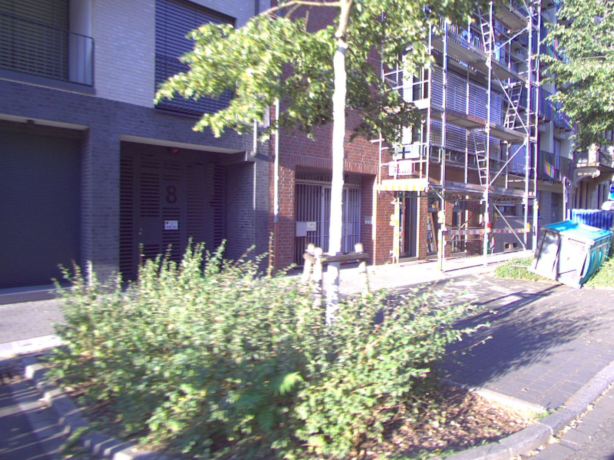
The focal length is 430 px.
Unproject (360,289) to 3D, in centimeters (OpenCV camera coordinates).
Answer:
(110, 116, 870)

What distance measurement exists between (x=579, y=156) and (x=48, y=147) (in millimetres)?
26386

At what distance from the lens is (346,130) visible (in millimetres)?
4082

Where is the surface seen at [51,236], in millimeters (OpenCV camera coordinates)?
(-4543, 107, 7921)

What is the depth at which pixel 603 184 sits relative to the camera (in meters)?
28.6

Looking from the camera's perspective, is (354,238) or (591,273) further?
(354,238)

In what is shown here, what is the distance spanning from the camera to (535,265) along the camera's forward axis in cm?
1016

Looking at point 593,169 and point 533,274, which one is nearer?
point 533,274

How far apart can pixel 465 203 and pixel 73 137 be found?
1339cm

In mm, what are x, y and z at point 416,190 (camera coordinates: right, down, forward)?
(3133, -1086, 12159)

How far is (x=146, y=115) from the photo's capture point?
828 cm

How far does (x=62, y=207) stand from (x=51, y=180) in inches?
19.0

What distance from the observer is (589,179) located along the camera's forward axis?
26.0 metres

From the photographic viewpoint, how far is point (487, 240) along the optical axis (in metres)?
16.4

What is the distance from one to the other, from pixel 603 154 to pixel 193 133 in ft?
81.4

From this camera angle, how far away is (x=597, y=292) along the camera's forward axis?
8.61 metres

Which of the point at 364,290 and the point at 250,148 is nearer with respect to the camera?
the point at 364,290

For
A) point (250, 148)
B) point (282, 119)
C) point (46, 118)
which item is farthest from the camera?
point (250, 148)

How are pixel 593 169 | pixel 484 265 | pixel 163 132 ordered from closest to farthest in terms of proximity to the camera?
pixel 163 132
pixel 484 265
pixel 593 169

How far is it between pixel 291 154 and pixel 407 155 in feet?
13.5

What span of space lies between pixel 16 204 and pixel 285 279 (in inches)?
212

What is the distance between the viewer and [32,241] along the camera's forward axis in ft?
25.4

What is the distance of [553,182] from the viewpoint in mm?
21269
